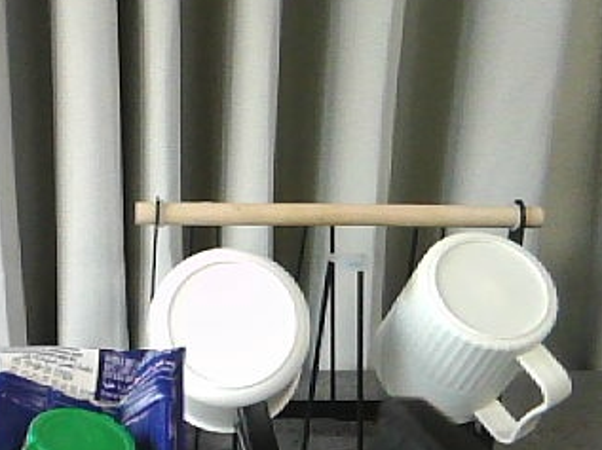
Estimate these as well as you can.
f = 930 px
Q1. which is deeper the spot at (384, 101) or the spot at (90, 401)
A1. The spot at (384, 101).

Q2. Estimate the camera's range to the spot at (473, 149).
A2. Roughly 714 mm.

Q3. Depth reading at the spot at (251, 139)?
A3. The camera is 676 mm from the spot at (251, 139).

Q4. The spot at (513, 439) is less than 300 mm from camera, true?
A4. Nope.

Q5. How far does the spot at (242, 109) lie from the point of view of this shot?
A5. Roughly 671 mm from the viewpoint.

